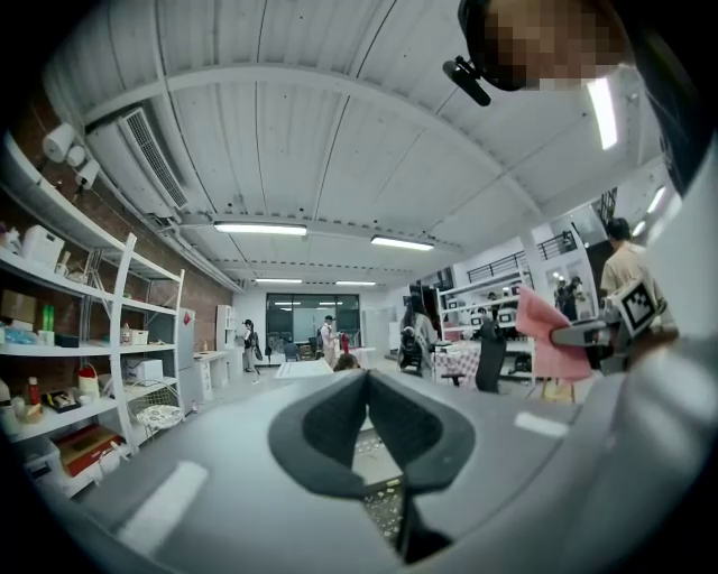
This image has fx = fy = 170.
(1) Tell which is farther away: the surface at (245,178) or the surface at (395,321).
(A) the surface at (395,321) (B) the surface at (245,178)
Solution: A
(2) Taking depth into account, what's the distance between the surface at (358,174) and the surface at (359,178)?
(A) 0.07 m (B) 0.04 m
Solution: A
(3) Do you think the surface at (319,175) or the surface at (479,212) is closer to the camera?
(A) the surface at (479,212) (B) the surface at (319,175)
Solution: B
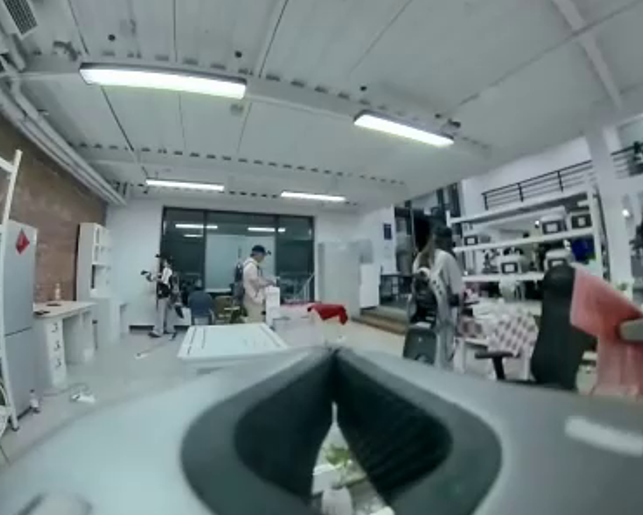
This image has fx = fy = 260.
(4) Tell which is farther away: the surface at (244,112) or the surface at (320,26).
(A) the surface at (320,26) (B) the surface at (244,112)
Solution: B
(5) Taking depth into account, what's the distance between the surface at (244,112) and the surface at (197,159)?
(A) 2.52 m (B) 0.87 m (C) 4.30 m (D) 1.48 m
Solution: D
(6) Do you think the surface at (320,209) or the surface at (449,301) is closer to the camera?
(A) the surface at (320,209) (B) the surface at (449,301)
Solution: B
